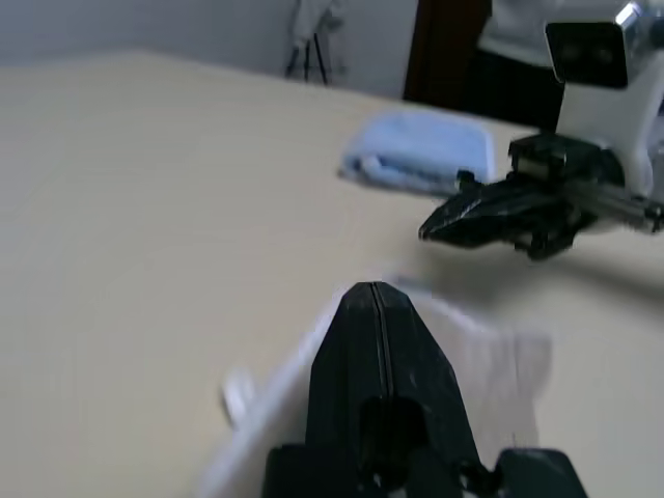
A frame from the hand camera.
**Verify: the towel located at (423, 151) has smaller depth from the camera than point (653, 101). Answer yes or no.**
No

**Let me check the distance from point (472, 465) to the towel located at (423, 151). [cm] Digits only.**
35.6

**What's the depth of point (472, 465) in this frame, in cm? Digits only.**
6.4

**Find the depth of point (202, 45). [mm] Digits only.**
1034

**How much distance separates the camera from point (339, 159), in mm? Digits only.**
465

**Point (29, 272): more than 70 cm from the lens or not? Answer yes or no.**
No

